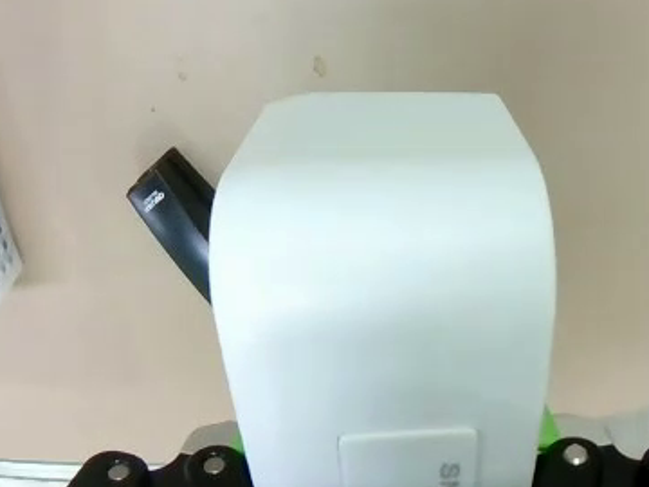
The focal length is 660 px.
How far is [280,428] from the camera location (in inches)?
3.92

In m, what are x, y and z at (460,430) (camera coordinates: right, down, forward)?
(0.021, 0.029, 0.099)

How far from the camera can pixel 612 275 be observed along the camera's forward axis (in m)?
0.378

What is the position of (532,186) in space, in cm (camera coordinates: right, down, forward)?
(2.9, -0.8, 8.9)

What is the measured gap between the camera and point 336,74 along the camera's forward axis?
0.353 meters

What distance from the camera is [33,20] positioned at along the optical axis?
36.7 centimetres

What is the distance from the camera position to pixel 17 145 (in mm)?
406

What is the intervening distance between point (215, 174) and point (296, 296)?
31.0 centimetres

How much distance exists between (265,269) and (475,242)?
0.094 ft

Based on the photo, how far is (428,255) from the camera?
0.087 m

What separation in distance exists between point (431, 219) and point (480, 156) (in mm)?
14

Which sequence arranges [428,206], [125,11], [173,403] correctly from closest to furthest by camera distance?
[428,206] → [125,11] → [173,403]

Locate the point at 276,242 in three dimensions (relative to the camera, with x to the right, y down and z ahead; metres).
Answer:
(-0.007, 0.000, 0.089)

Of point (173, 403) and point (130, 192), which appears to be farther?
point (173, 403)

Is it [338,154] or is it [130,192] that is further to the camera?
[130,192]

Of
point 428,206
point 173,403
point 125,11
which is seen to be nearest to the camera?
point 428,206

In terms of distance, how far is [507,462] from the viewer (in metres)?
0.102

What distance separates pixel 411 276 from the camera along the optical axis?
0.088 meters

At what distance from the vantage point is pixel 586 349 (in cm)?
40.4

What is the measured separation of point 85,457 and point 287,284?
0.515 meters

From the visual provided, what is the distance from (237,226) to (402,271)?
0.024m

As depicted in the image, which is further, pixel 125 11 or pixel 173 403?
pixel 173 403

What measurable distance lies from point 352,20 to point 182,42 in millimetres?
99
